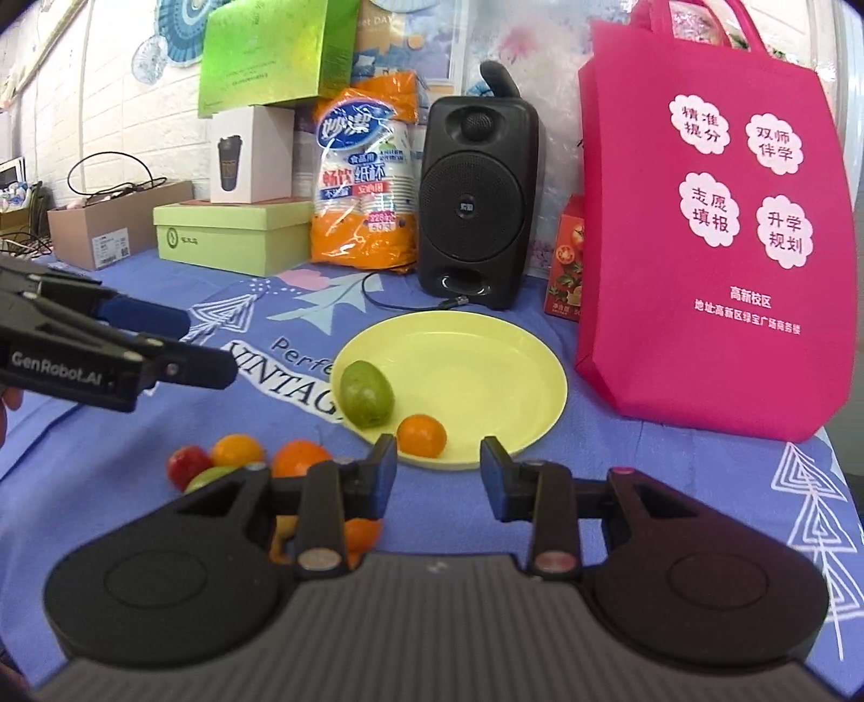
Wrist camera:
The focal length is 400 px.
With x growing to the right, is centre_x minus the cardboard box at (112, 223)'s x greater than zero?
yes

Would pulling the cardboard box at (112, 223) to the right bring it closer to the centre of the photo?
yes

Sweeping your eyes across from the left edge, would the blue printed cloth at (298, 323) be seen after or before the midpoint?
before

